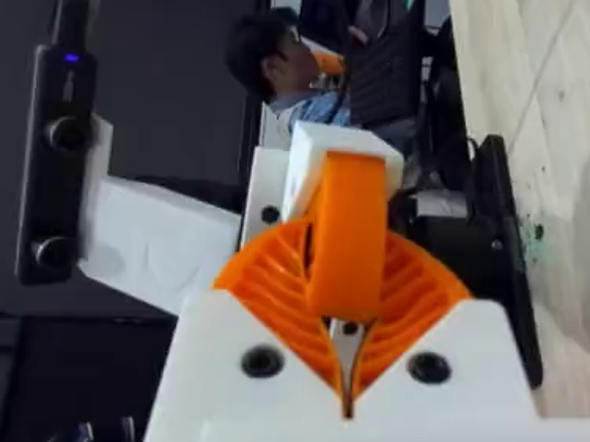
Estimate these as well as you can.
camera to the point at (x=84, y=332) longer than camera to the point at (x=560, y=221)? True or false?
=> True
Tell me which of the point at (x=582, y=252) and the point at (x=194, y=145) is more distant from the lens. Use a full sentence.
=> As for the point at (x=582, y=252) and the point at (x=194, y=145), the farther away is the point at (x=194, y=145).
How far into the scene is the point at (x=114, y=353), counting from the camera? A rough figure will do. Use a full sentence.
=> The estimated depth of the point at (x=114, y=353) from the camera is 2.1 m.
